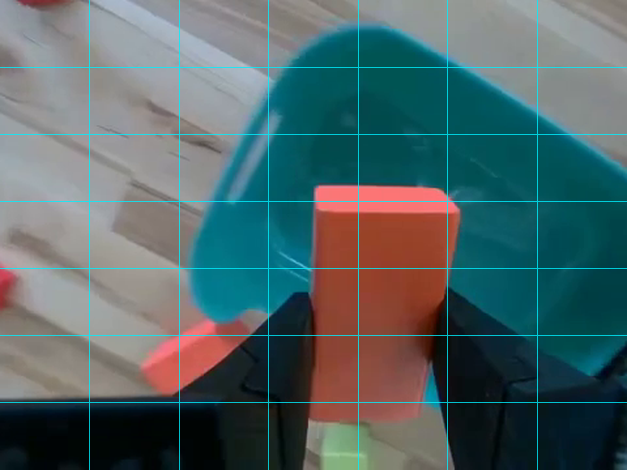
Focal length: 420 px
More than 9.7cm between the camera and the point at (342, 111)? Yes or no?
Yes.
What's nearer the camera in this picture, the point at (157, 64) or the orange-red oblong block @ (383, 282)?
orange-red oblong block @ (383, 282)
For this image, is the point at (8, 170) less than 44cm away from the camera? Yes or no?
Yes.
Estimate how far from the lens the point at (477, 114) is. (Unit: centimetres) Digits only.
21.6
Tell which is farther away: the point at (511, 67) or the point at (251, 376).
point at (511, 67)
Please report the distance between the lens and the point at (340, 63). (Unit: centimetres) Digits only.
20.6
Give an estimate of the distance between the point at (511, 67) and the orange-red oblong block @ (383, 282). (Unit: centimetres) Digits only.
18.8
